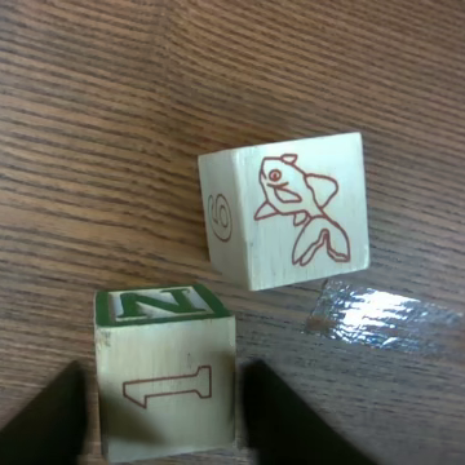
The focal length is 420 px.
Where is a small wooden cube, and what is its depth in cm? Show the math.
Pixel: (165, 330)
Edges: (97, 377), (233, 367)
Size in pixels = √((233 - 97)² + (377 - 367)²) = 136 px
Physical size ≈ 2.8 cm
Depth = focal length · physical size / size in pixels = 420 · 2.8 / 136 = 8.6 cm
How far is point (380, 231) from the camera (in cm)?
12.8
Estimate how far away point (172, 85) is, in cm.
11.1
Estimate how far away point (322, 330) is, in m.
0.128
